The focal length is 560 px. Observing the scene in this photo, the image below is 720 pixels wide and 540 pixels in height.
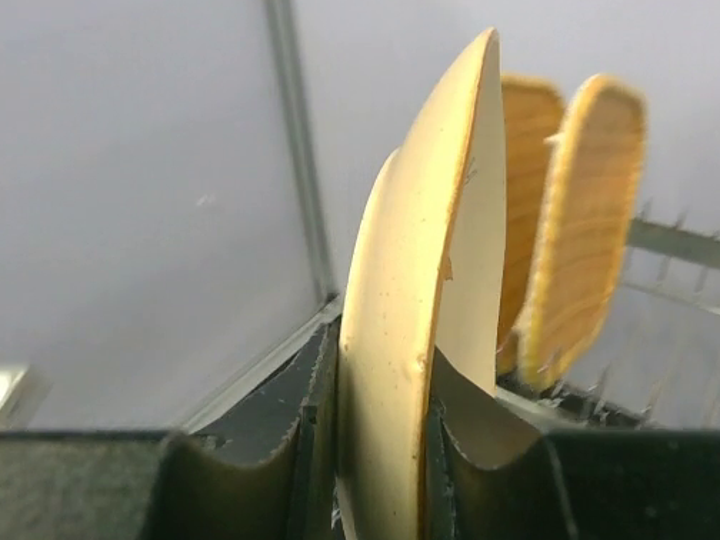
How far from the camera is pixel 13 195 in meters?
0.59

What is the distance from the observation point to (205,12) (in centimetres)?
69.1

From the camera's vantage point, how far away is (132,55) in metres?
0.64

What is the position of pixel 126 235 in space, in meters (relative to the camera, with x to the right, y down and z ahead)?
(-0.293, -0.044, 0.709)

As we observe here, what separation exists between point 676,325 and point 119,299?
27.28 inches

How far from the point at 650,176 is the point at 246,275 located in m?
0.59

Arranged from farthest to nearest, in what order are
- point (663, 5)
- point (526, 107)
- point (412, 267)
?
point (663, 5) > point (526, 107) > point (412, 267)

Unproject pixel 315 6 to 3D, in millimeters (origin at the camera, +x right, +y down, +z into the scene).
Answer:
(-60, -350, 739)

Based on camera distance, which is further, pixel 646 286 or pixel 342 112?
pixel 342 112

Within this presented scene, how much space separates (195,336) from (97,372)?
0.15 m

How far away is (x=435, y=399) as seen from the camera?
9.3 centimetres

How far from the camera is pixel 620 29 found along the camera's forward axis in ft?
1.71

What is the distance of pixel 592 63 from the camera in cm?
55.6

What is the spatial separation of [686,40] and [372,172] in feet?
1.47

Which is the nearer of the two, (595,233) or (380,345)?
(380,345)

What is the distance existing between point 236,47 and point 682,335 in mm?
670

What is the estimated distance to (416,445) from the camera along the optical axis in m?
0.07

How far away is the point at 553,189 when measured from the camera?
0.948 ft

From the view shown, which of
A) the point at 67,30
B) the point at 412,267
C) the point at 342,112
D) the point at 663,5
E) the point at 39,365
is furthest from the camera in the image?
the point at 342,112

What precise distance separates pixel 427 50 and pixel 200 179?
0.34m

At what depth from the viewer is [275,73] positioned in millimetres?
804

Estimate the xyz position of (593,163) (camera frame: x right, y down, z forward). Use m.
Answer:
(0.140, -0.064, 0.331)

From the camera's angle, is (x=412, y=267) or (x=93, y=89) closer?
(x=412, y=267)
